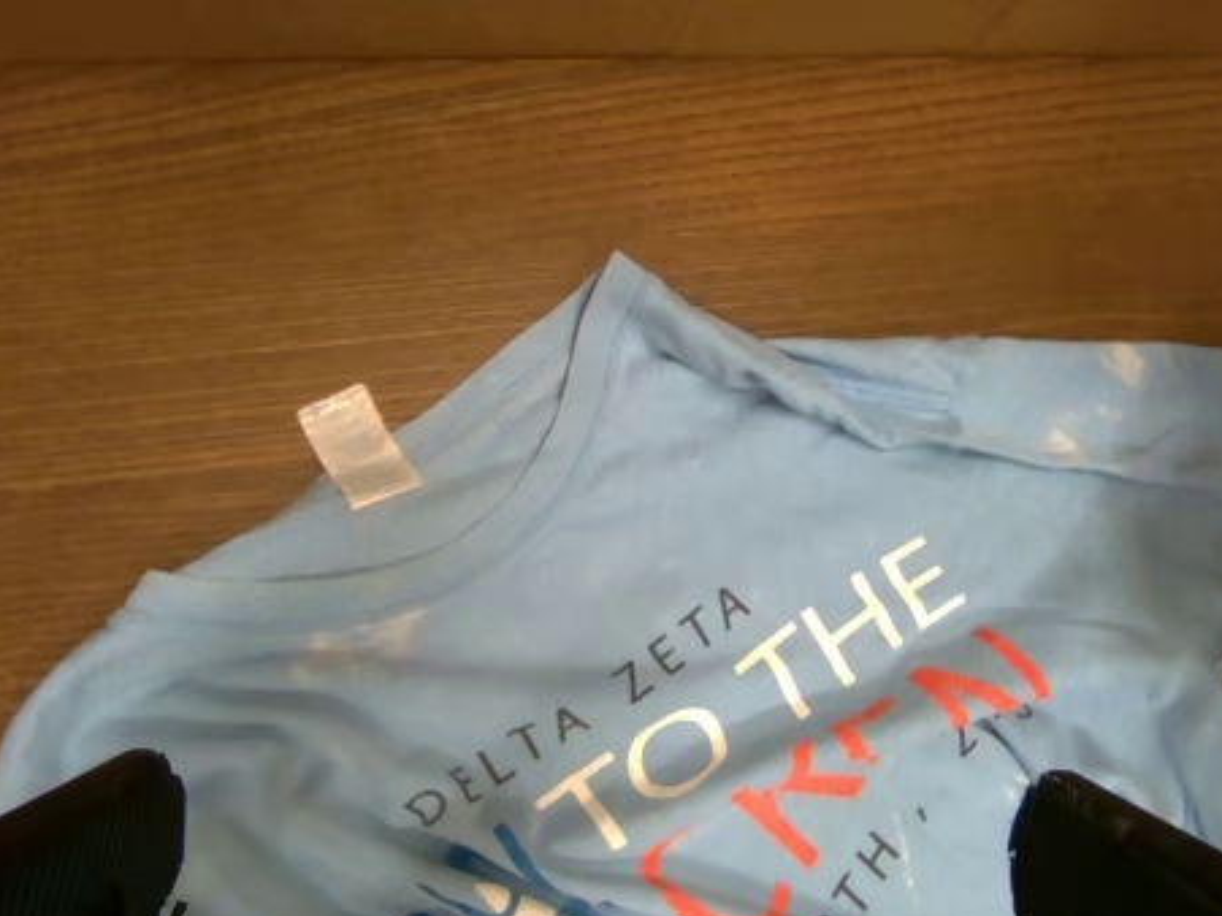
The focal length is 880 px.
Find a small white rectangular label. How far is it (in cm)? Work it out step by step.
Location: (369, 470)
Edges: (327, 398), (388, 498)
Apparent size = √((388 − 327)² + (498 − 398)²) = 117 px
True size ≈ 4.4 cm
Depth = focal length × true size ÷ apparent size = 880 × 4.4 ÷ 117 = 33.1 cm
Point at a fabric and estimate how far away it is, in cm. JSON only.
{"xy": [616, 708], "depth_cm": 31.9}
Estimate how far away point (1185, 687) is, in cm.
35.6
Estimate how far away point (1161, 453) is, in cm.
38.1
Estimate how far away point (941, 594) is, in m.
0.348
